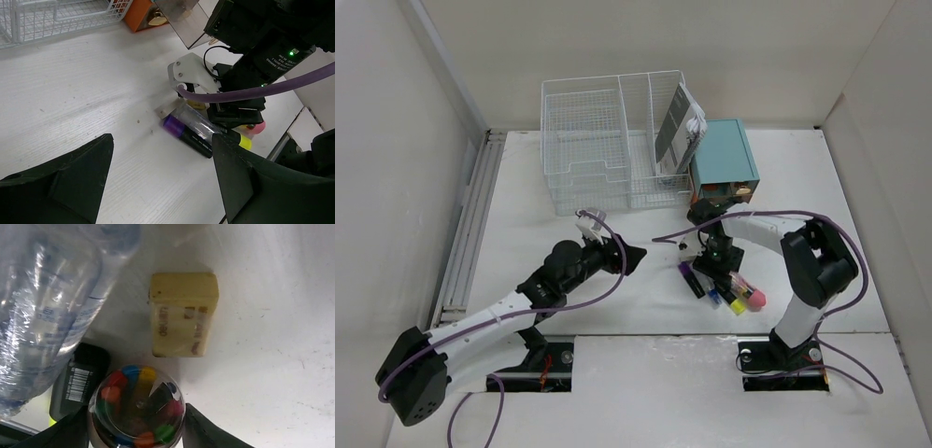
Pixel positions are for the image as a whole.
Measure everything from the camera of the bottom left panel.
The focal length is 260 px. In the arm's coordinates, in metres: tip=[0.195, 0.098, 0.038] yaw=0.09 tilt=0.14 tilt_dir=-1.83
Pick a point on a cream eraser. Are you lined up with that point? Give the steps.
Cream eraser: at (184, 313)
Where the gripper would land: (136, 409)
Error right in the image ≈ 0.019 m
Error up in the image ≈ 0.075 m
Image right, in the arm's axes = (cos(yaw), sin(yaw)) = (cos(0.09), sin(0.09)) = (0.996, 0.090)
Image up, in the arm's axes = (-sin(yaw), cos(yaw)) = (-0.090, 0.996)
Move = error right * image right + error up * image up = 0.019 * (0.996, 0.090) + 0.075 * (-0.090, 0.996) = (0.012, 0.076) m
Target = tip + move = (0.195, 0.098) + (0.012, 0.076) = (0.207, 0.174) m
Length of the move = sqrt(0.012^2 + 0.076^2) = 0.077 m
Lined up (within 0.02 m)? 0.077 >= 0.02, so no
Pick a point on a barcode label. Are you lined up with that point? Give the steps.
Barcode label: at (81, 380)
Where the gripper would land: (136, 409)
Error right in the image ≈ -0.026 m
Error up in the image ≈ 0.026 m
Image right, in the arm's axes = (cos(yaw), sin(yaw)) = (cos(0.09), sin(0.09)) = (0.996, 0.090)
Image up, in the arm's axes = (-sin(yaw), cos(yaw)) = (-0.090, 0.996)
Move = error right * image right + error up * image up = -0.026 * (0.996, 0.090) + 0.026 * (-0.090, 0.996) = (-0.028, 0.024) m
Target = tip + move = (0.195, 0.098) + (-0.028, 0.024) = (0.167, 0.122) m
Length of the move = sqrt((-0.028)^2 + 0.024^2) = 0.037 m
Lined up (within 0.02 m)? 0.037 >= 0.02, so no
